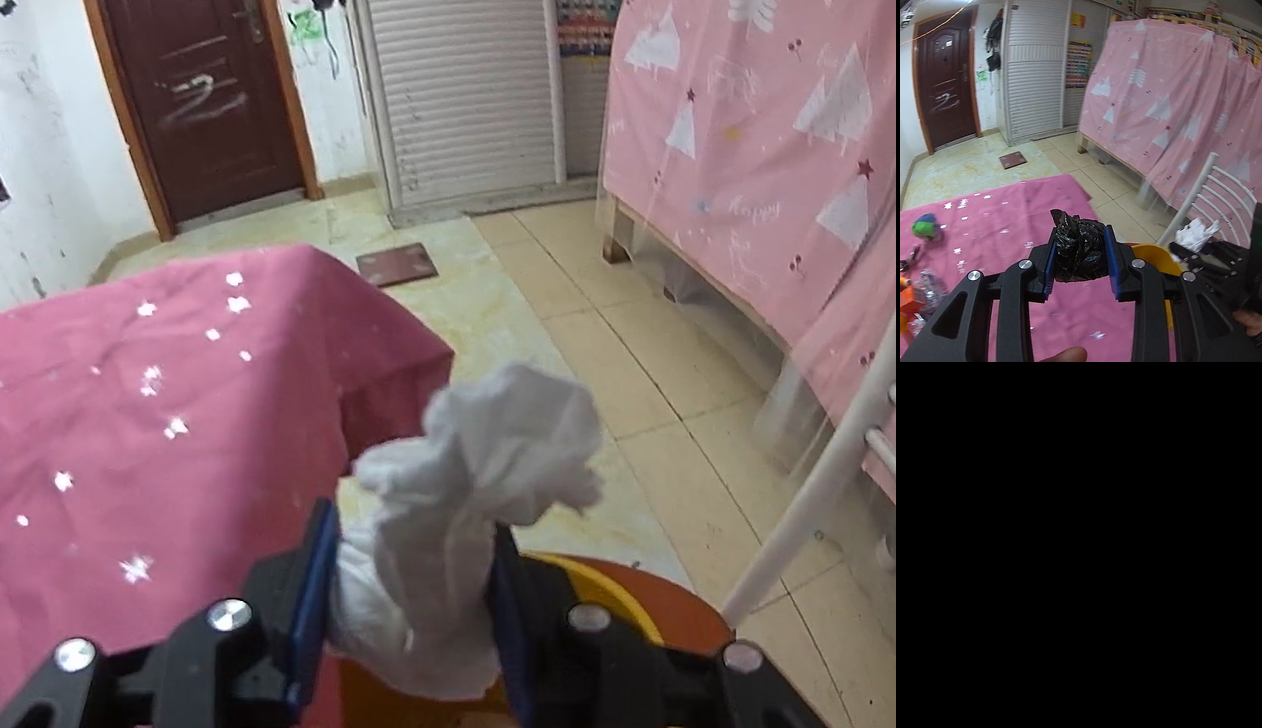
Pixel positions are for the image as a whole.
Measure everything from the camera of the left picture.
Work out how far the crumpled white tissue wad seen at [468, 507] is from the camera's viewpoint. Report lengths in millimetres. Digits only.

84

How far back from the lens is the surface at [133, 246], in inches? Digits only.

94.5

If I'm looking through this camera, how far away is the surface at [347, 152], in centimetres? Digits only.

246.0

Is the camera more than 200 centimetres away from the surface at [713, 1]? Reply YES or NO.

NO

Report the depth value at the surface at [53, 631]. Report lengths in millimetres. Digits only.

129

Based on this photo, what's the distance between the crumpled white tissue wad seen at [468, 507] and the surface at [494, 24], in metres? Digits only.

2.074

